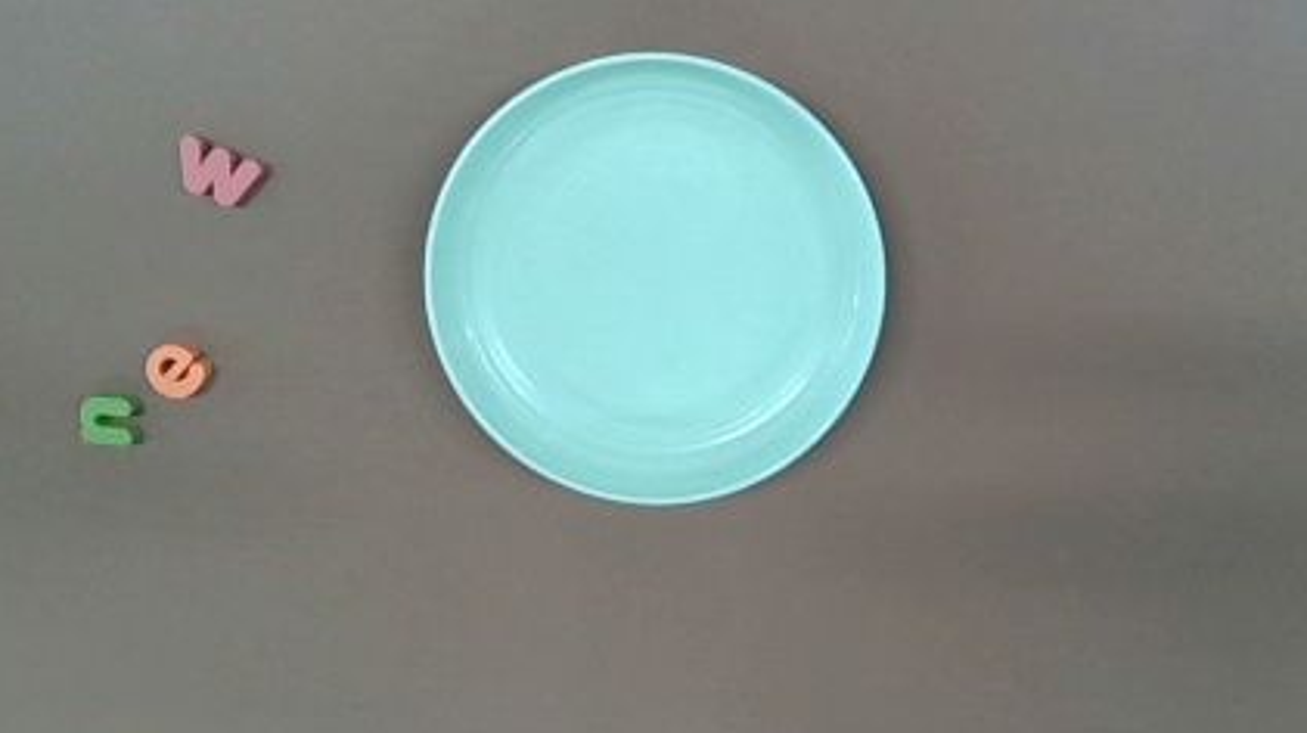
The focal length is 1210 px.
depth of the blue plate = 532 millimetres
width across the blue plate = 197 millimetres
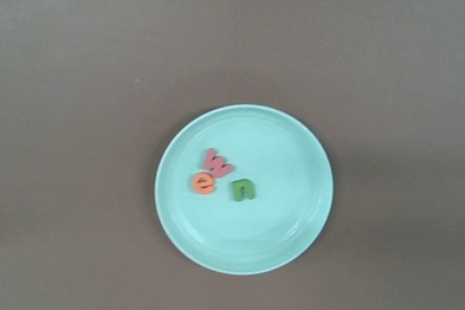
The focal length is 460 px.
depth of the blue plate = 526 millimetres
